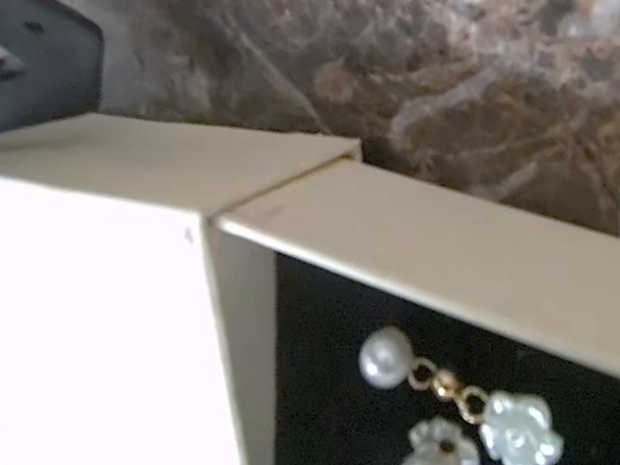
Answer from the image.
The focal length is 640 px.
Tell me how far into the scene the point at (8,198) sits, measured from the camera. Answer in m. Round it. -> 0.12 metres
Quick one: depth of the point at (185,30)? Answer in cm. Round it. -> 14 centimetres
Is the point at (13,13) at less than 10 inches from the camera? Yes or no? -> yes
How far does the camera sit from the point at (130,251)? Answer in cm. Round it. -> 11 centimetres
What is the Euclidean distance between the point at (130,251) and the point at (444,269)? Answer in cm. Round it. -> 5 centimetres
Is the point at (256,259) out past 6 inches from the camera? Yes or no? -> no
